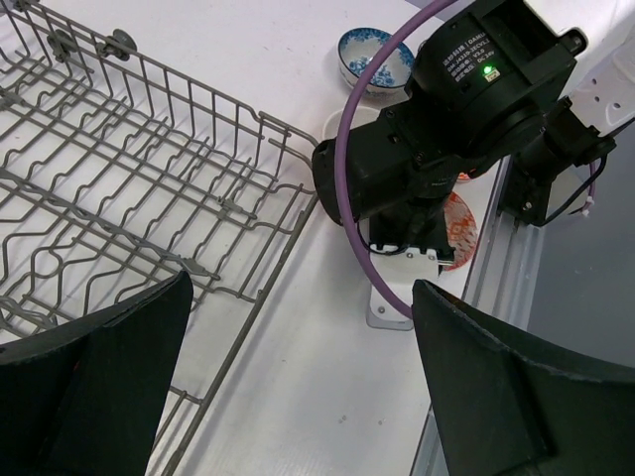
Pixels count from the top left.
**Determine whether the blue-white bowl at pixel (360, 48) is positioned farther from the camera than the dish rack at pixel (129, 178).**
yes

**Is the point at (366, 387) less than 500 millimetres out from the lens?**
yes

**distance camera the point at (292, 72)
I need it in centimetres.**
The depth is 57.9 centimetres.

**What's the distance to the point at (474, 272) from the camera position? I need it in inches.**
Maybe 19.8 inches.

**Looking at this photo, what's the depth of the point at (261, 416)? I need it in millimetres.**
Close to 377 millimetres.

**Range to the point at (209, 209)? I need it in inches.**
Maybe 17.7 inches.

